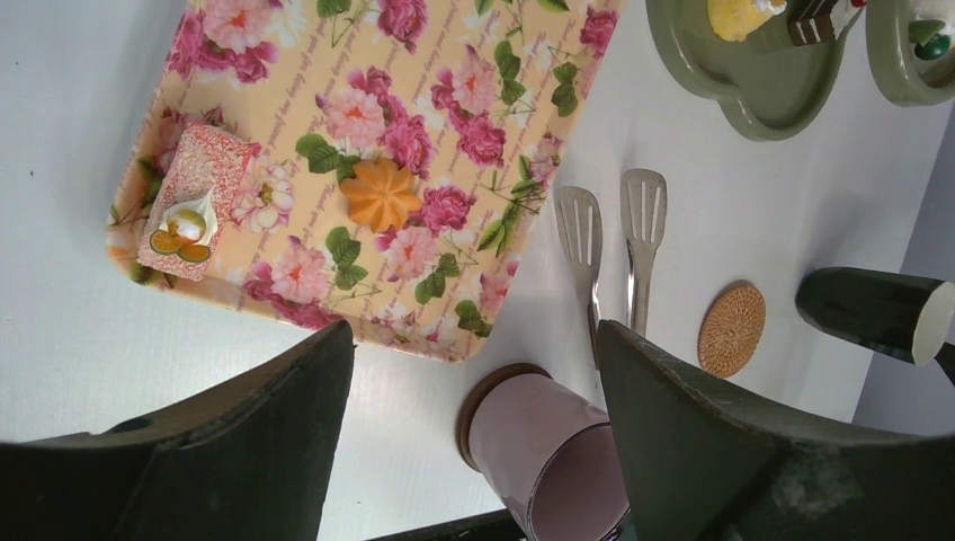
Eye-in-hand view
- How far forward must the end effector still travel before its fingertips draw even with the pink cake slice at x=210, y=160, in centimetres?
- Around 8.5 centimetres forward.
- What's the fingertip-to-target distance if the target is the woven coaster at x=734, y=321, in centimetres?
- 41.6 centimetres.
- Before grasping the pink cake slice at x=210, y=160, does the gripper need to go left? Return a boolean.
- true
